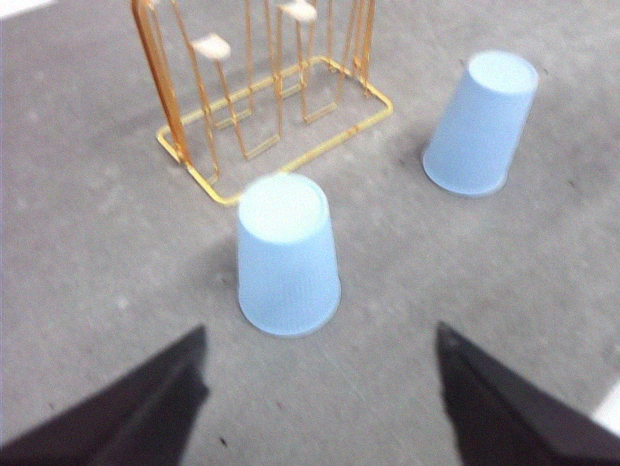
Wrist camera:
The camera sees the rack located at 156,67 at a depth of 35.0 centimeters.
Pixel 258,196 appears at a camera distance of 28.1 centimeters.
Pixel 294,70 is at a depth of 53.7 centimeters.
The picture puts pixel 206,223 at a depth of 40.5 centimeters.
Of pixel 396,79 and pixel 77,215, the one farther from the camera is pixel 396,79.
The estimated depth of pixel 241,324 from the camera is 34.8 centimeters.
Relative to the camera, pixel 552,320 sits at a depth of 35.6 centimeters.
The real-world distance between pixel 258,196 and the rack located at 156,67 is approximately 15.7 centimeters.
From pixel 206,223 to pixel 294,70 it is 24.2 centimeters.
